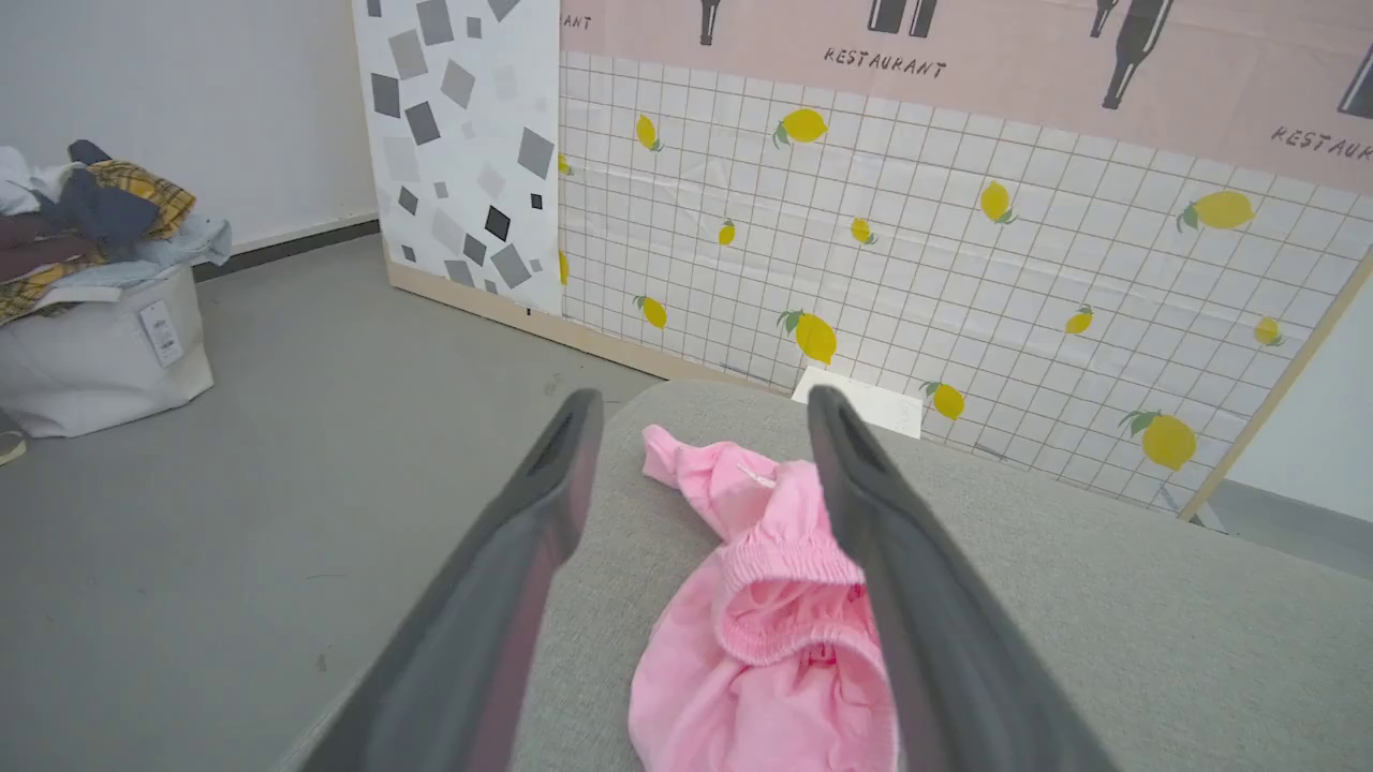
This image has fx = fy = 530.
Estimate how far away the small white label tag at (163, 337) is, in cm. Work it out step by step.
True size ≈ 10.4 cm
Edges: (150, 306), (174, 361)
Size in pixels = sqrt((174 - 150)^2 + (361 - 306)^2) = 60 px
Distance = focal length * true size / size in pixels = 530 * 10.4 / 60 = 91.9 cm
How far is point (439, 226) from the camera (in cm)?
124.2
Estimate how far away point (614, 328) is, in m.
1.171
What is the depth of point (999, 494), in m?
0.412
